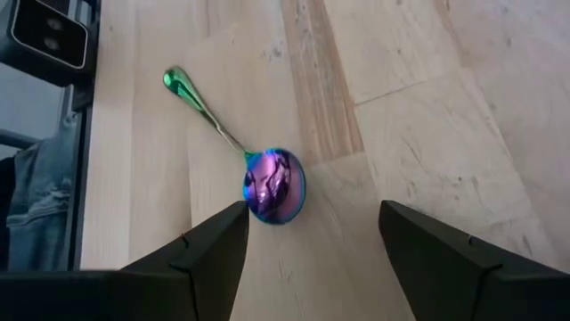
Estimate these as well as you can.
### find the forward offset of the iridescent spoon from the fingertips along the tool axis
Looks like 0.3 inches.

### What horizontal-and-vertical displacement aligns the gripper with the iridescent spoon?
About 0.6 inches to the left and 0.4 inches up.

